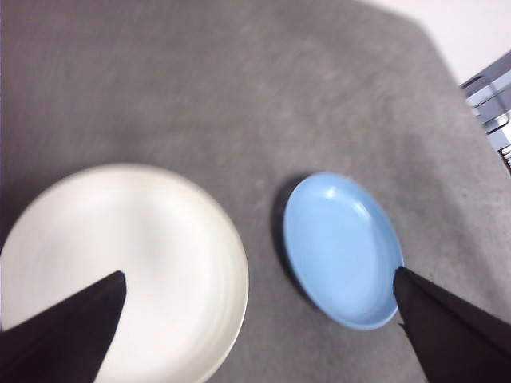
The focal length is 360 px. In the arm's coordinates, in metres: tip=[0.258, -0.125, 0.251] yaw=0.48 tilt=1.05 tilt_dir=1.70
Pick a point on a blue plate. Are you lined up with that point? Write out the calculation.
Blue plate: pixel (343, 247)
Spot straight below the gripper: (117, 370)
Offset right in the image ≈ 0.253 m
Offset up in the image ≈ 0.159 m
Image right, in the arm's axes = (cos(yaw), sin(yaw)) = (cos(0.48), sin(0.48)) = (0.887, 0.462)
Image up, in the arm's axes = (-sin(yaw), cos(yaw)) = (-0.462, 0.887)
Move = offset right * image right + offset up * image up = 0.253 * (0.887, 0.462) + 0.159 * (-0.462, 0.887) = (0.151, 0.258) m
Target = tip + move = (0.258, -0.125) + (0.151, 0.258) = (0.409, 0.133) m
Length of the move = sqrt(0.151^2 + 0.258^2) = 0.299 m
Lined up (within 0.02 m)? 0.299 >= 0.02, so no
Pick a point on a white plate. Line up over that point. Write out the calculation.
White plate: pixel (137, 219)
Spot straight below the gripper: (117, 370)
Offset right in the image ≈ -0.010 m, ignoring height (the point only appears right of the landing spot because of the viewpoint)
Offset up in the image ≈ 0.128 m
Image right, in the arm's axes = (cos(yaw), sin(yaw)) = (cos(0.48), sin(0.48)) = (0.887, 0.462)
Image up, in the arm's axes = (-sin(yaw), cos(yaw)) = (-0.462, 0.887)
Move = offset right * image right + offset up * image up = -0.010 * (0.887, 0.462) + 0.128 * (-0.462, 0.887) = (-0.068, 0.109) m
Target = tip + move = (0.258, -0.125) + (-0.068, 0.109) = (0.190, -0.016) m
Length of the move = sqrt((-0.068)^2 + 0.109^2) = 0.128 m
Lined up before moving (within 0.02 m)? 0.128 >= 0.02, so no
